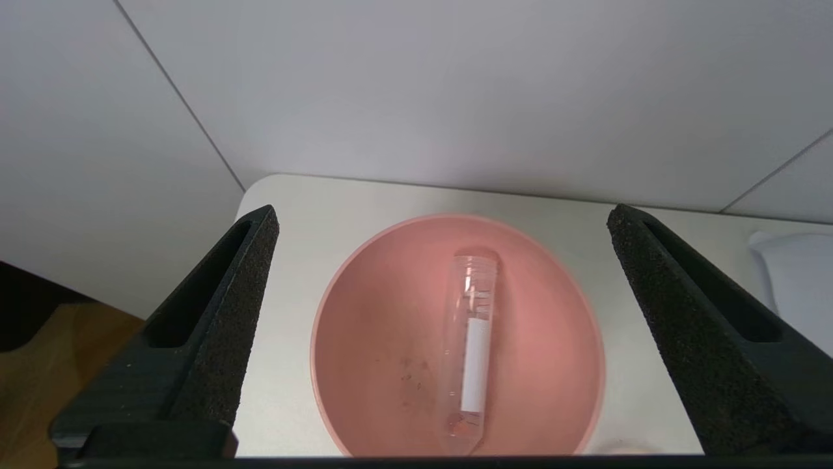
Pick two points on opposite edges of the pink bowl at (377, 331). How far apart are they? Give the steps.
Real span ≈ 14.9 cm
Edges: (312, 336), (598, 333)
Span in pixels = √((598 − 312)² + (336 − 333)²) = 286 px
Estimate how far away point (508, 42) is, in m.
0.21
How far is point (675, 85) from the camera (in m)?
0.23
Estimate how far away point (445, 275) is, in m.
0.28
